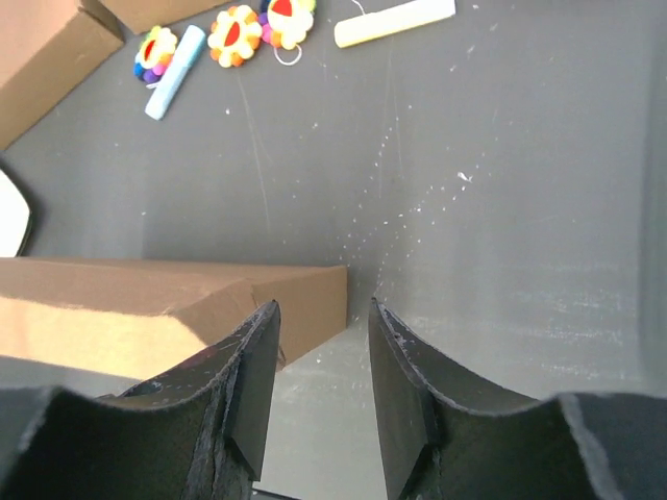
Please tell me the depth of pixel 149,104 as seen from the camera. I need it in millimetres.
489 mm
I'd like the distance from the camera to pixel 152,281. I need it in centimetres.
23.8 cm
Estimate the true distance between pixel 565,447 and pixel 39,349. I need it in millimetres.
325 mm
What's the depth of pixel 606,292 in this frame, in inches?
12.7 in
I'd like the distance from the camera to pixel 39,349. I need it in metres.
0.271 m
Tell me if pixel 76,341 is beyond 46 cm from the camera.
nope
